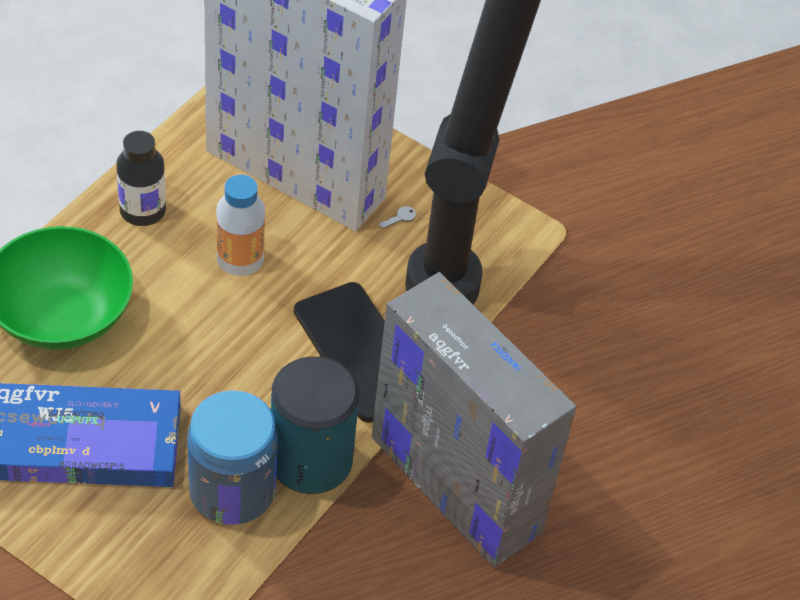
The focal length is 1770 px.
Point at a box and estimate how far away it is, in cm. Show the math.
Pixel: (469, 418)
Edge pixels: (384, 326), (549, 502)
Size in the image = √((549 − 384)² + (502 − 326)²) = 241 px
Actual size ≈ 20.3 cm
Depth = focal length × actual size / size in the image = 1770 × 20.3 / 241 = 149.1 cm
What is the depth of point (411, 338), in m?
1.433
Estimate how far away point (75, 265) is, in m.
1.669
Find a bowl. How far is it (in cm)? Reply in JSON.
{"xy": [62, 286], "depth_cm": 166.5}
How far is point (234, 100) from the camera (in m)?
1.706
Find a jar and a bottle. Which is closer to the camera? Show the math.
Jar: at (232, 457), depth ≈ 144.4 cm
Bottle: at (240, 227), depth ≈ 163.8 cm
Comparison: 144.4 < 163.8
Closer: jar
